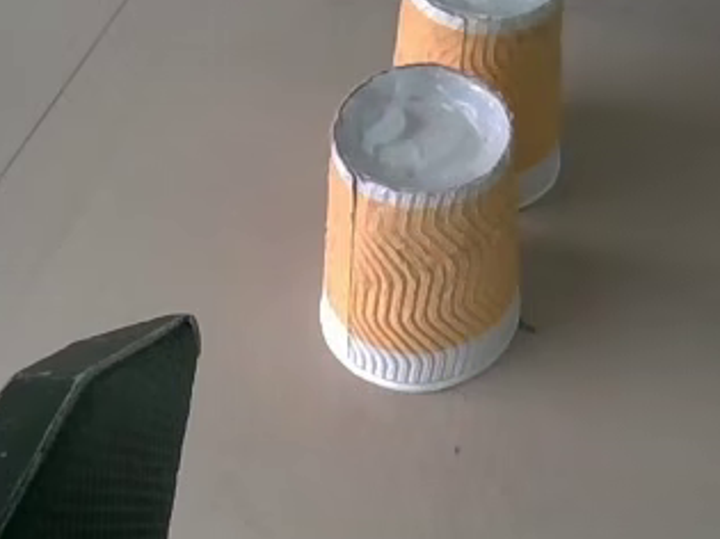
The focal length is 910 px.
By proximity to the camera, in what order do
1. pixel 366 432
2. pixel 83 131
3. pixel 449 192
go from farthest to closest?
pixel 83 131, pixel 366 432, pixel 449 192

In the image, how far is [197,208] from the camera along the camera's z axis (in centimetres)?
35.2

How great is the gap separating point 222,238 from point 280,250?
0.022 meters

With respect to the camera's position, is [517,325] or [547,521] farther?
[517,325]

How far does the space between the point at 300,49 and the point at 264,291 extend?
0.447ft

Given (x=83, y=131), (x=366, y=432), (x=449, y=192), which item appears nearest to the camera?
(x=449, y=192)

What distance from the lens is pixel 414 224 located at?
0.261 metres

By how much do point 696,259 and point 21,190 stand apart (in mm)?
259

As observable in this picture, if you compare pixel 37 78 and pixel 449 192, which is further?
pixel 37 78

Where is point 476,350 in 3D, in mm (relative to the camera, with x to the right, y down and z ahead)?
(39, 27, 300)

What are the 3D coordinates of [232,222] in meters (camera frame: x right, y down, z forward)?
(-0.048, -0.018, 0.348)

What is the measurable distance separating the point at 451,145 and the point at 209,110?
6.01 inches

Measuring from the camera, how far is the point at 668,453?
0.932ft

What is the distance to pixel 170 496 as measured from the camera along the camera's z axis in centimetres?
9.4

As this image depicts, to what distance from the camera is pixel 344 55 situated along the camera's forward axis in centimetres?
40.7

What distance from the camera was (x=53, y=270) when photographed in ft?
1.101

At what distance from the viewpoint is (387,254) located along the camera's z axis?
0.269 metres

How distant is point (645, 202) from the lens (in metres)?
0.350

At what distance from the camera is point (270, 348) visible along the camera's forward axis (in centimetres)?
31.2

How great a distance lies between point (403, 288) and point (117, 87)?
0.610 ft

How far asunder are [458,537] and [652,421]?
0.076 m

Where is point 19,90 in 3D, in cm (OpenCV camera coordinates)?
(-14.4, -7.6, 39.6)
